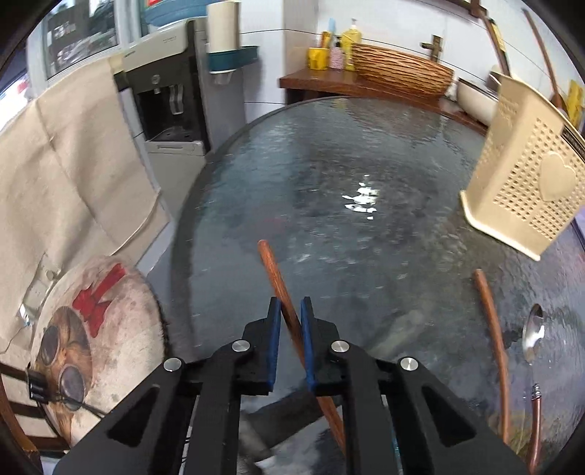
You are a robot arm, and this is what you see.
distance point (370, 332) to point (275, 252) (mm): 85
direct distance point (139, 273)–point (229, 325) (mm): 255
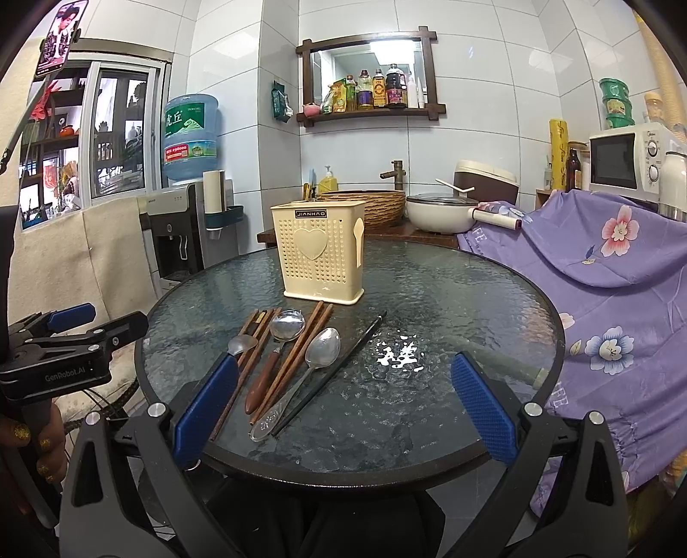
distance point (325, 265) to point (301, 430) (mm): 260
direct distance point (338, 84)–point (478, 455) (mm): 1464
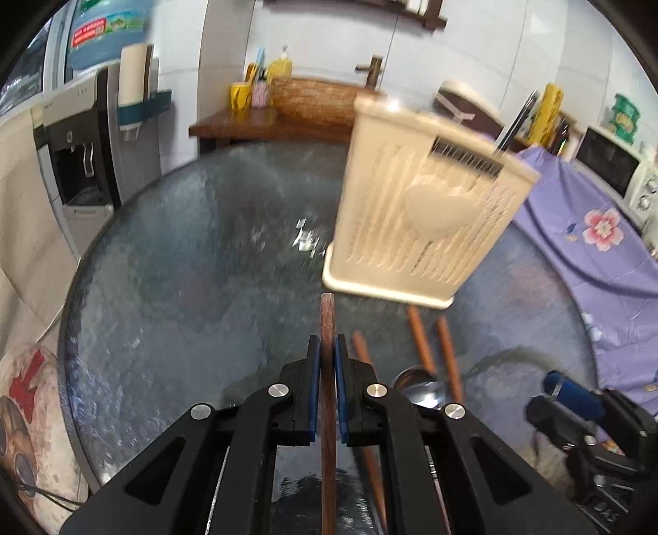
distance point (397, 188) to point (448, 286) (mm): 112
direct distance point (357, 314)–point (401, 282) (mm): 49
